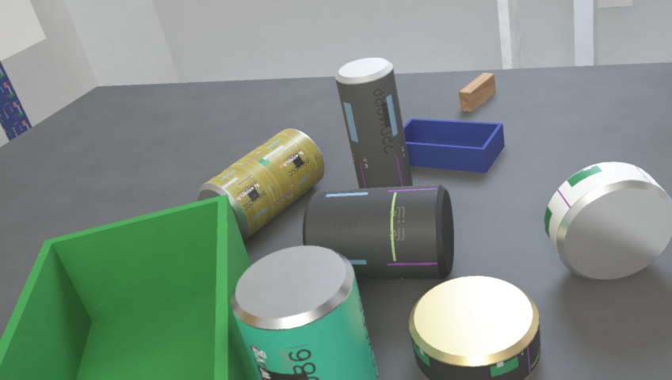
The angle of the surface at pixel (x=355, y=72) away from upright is 90 deg.
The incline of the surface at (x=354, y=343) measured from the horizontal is 90 deg.
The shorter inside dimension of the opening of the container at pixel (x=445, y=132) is 50mm.
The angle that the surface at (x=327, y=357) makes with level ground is 90 deg.
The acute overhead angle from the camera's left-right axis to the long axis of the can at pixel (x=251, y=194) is 52 deg.
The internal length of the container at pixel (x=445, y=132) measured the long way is 98mm.
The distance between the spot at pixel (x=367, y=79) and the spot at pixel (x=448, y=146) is 132mm.
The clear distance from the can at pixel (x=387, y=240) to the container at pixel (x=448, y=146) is 116mm.
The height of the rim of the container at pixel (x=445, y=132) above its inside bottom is 23mm.
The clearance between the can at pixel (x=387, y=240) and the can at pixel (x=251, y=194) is 70mm.
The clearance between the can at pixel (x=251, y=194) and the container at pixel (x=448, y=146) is 73mm.
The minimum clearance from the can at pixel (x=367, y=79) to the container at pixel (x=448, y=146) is 27mm.
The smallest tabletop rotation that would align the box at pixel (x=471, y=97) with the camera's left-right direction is 50 deg.
